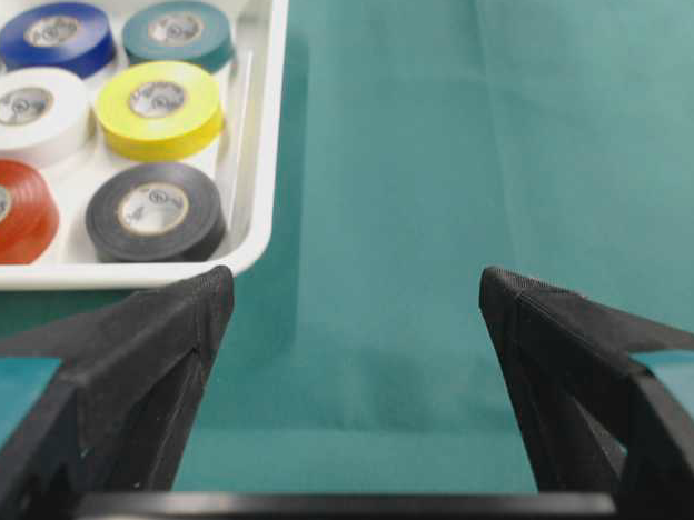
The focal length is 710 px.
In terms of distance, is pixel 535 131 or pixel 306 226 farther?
pixel 535 131

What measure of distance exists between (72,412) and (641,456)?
74 mm

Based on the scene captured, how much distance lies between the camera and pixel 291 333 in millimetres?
349

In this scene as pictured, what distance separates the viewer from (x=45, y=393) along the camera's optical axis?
93 millimetres

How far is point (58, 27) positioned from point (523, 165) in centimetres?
32.5

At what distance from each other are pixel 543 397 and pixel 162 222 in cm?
29.3

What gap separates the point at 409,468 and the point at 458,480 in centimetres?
2.1

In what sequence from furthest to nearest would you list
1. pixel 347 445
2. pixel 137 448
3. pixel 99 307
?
1. pixel 99 307
2. pixel 347 445
3. pixel 137 448

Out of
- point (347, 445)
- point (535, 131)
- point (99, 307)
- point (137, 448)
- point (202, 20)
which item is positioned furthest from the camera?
point (202, 20)

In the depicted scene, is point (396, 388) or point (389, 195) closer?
point (396, 388)

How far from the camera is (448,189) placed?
16.30 inches

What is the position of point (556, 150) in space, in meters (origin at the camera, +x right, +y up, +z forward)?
(0.129, 0.067, 0.436)

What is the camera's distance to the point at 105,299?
1.188 ft

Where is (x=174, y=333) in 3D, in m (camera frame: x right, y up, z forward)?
(-0.032, -0.014, 0.130)

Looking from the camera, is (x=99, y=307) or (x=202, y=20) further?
(x=202, y=20)

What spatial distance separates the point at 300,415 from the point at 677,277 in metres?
0.211

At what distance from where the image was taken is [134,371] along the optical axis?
4.46 inches

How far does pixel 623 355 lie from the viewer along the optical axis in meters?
0.100

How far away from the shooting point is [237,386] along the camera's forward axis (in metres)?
0.331

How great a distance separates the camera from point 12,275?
0.325 meters

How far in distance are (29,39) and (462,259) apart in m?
0.326

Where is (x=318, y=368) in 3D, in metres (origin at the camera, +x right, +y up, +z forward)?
(-0.014, -0.052, 0.337)

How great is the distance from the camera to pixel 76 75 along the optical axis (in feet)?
1.516
